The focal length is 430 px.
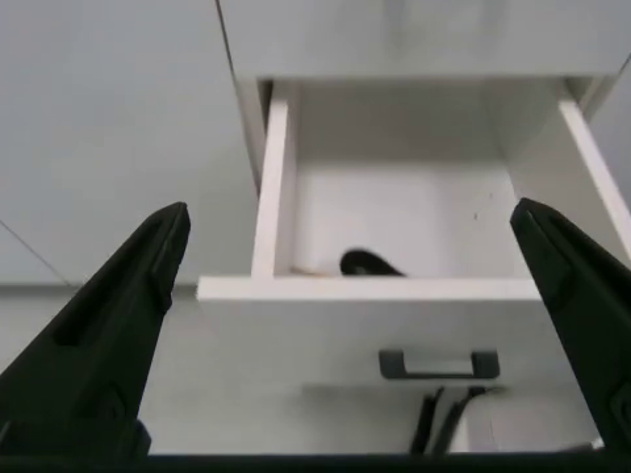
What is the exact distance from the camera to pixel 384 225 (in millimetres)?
521

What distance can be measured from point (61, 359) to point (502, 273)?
1.559ft

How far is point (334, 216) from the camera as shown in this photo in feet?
1.74

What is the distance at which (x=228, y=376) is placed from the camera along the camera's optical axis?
753 mm

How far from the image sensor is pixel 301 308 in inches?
11.38

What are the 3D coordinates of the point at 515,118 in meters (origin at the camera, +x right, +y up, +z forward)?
(0.254, 0.148, 0.545)

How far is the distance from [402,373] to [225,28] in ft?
1.11

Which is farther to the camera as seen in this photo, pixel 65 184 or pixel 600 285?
pixel 65 184

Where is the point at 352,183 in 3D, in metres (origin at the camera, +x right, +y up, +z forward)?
(0.049, 0.068, 0.559)

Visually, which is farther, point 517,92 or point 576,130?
point 517,92

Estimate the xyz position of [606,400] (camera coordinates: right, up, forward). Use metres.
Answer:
(0.061, -0.034, 0.088)

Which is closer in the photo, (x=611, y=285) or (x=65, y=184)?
(x=611, y=285)

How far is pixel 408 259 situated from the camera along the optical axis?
493 millimetres

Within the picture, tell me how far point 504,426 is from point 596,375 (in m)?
0.51

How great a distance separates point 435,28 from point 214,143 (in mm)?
258

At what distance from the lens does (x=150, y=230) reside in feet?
0.37

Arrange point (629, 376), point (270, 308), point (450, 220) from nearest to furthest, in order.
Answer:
point (629, 376) < point (270, 308) < point (450, 220)

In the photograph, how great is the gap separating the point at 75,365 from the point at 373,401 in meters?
0.71

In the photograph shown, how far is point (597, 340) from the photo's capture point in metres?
0.09

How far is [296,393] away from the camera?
0.74 metres

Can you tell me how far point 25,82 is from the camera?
0.43 meters

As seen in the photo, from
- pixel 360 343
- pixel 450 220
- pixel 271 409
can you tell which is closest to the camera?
pixel 360 343

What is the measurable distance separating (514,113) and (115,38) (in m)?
0.46
